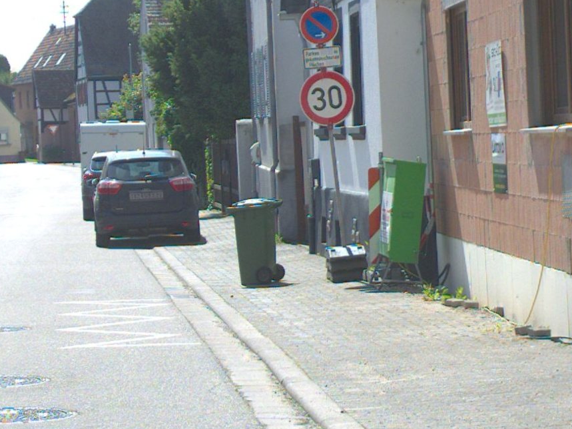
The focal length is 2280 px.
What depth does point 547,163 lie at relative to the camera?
57.5 feet

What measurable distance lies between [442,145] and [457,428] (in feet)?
40.6

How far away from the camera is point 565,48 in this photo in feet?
57.7

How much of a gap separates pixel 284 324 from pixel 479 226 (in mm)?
2730

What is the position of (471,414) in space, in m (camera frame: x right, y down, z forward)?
(1.03, 1.10, 12.72)

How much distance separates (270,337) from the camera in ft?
60.3

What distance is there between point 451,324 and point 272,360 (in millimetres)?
2444

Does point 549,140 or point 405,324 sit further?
point 405,324

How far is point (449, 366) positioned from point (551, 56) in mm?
3399

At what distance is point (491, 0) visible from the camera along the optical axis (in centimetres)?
2029

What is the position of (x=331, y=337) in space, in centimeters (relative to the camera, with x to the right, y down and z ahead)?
(36, 97, 1811)

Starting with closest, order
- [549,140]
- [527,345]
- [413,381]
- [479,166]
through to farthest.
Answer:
[413,381], [527,345], [549,140], [479,166]

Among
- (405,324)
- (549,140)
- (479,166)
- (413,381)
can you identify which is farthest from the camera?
(479,166)

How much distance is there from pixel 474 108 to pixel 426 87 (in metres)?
2.27

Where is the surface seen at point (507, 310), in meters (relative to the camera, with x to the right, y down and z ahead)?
(1.96, 0.85, 20.28)

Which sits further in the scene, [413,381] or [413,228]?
[413,228]

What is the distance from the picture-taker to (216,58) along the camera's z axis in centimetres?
5201

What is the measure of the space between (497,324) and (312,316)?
95.0 inches

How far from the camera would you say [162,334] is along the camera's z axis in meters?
19.4

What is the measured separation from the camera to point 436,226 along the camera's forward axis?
2274 cm

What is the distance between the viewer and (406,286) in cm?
2265

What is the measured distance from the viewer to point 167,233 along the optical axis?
39.3 meters
